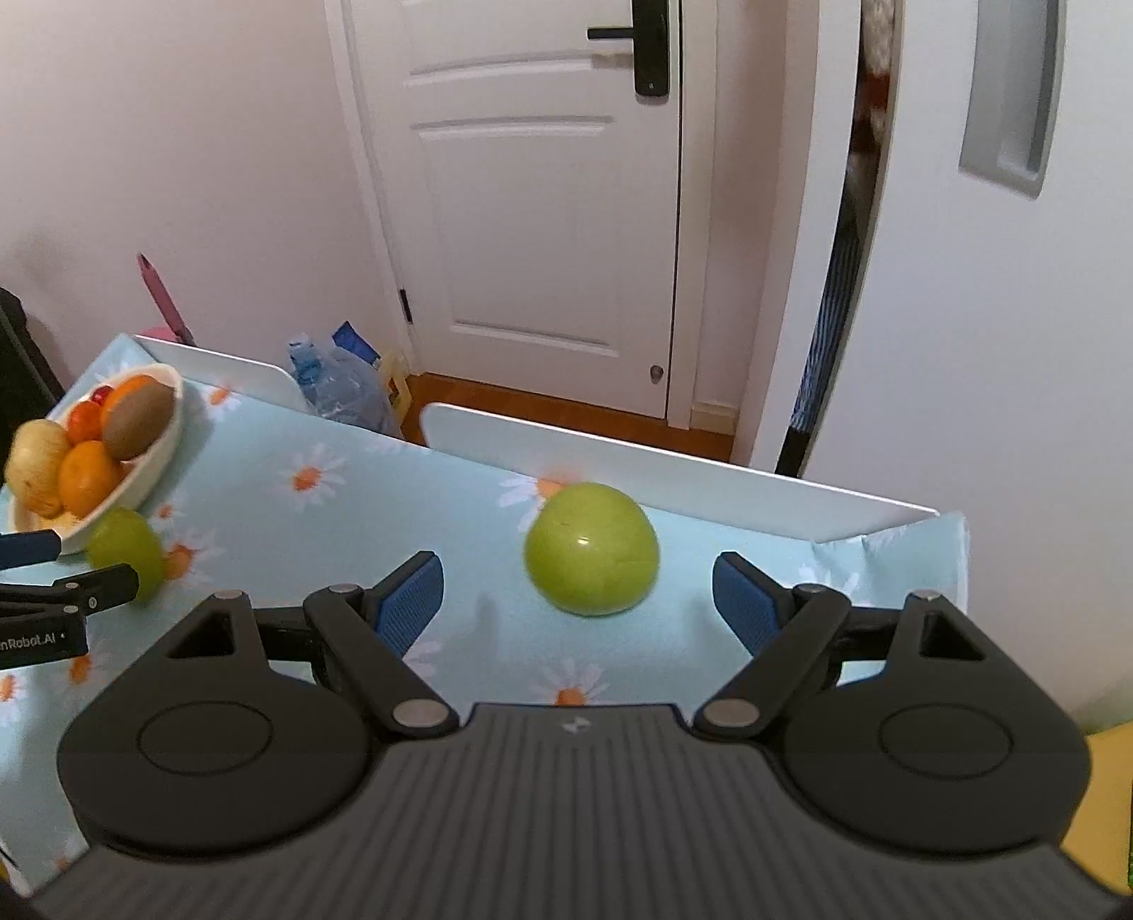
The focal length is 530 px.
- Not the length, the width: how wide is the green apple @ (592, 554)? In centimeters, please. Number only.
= 5.4
